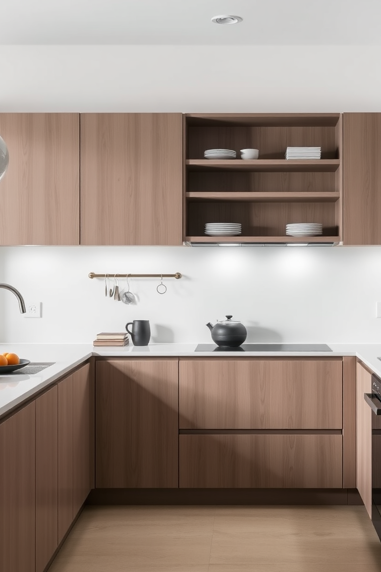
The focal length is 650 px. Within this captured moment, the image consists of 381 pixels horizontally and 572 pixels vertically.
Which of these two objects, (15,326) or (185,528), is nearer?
(185,528)

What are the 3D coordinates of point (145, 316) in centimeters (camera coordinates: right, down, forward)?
(-28, 19, 409)

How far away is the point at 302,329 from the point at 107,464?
1.45 m

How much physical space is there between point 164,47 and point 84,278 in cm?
153

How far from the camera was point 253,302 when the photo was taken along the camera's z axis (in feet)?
13.4

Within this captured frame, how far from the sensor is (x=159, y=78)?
4081 millimetres

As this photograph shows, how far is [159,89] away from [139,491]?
7.96 ft

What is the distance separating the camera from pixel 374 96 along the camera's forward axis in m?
4.00

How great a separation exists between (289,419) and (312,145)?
5.57ft

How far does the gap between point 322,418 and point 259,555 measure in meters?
0.88

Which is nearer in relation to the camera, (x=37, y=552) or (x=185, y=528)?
(x=37, y=552)

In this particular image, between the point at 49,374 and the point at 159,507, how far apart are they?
1.33m

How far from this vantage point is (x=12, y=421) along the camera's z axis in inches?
83.1

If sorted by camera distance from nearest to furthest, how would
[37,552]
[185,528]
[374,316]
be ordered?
[37,552], [185,528], [374,316]

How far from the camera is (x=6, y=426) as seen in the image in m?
2.05

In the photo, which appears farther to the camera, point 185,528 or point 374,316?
point 374,316

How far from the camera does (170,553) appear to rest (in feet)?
9.73

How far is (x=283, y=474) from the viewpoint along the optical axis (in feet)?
11.5

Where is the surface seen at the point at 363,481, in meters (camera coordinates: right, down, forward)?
(0.87, 0.99, 3.24)

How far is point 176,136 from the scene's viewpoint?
3.73 metres

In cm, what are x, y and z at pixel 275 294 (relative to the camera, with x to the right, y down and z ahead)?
(53, 5, 407)

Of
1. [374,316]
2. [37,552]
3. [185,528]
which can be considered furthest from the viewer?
[374,316]

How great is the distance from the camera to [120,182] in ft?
12.3
